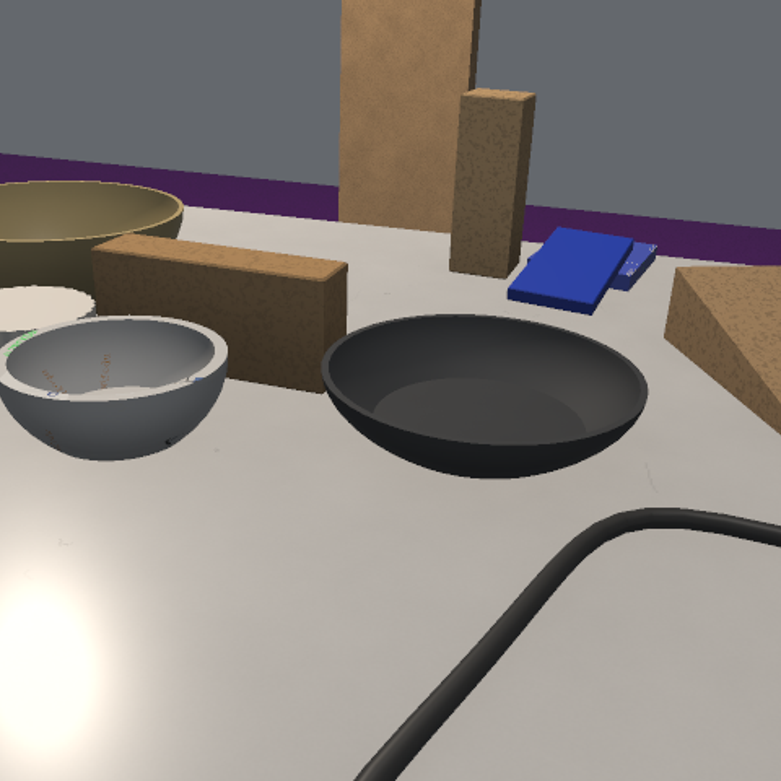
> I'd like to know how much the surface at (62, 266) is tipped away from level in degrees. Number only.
68
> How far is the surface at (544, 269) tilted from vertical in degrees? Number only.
80
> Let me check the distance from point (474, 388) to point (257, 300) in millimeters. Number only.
83
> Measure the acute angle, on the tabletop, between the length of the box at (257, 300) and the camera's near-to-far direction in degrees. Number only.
74
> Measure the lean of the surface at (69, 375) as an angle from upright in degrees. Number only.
30
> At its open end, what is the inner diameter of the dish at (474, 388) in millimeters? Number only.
101
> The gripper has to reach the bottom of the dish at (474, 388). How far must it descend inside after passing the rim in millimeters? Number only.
19
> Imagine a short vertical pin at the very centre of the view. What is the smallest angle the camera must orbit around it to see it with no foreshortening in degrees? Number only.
25
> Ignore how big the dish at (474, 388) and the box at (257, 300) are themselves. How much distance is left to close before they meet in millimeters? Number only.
5
